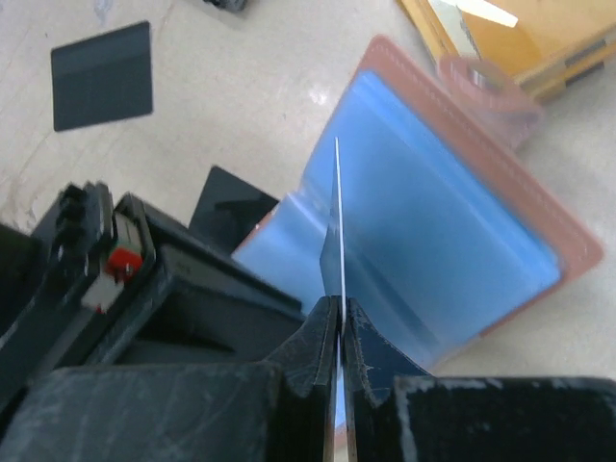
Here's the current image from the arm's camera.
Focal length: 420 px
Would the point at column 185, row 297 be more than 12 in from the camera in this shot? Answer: no
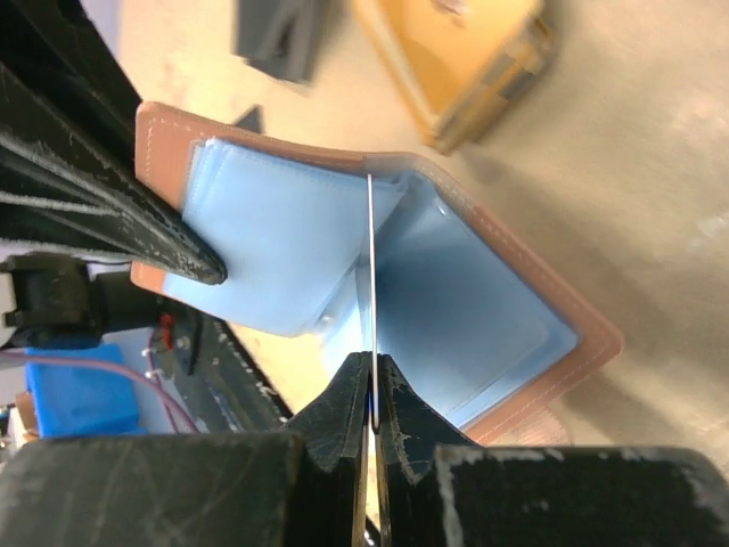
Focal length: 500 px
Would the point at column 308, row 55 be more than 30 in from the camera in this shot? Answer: no
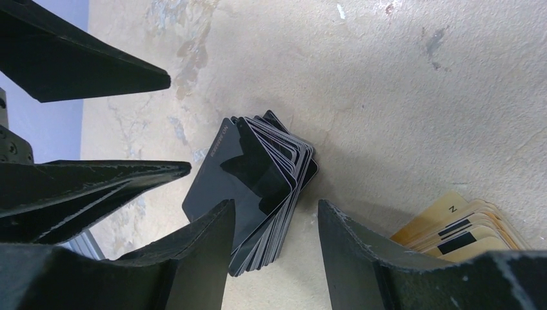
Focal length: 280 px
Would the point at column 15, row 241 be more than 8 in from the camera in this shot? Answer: no
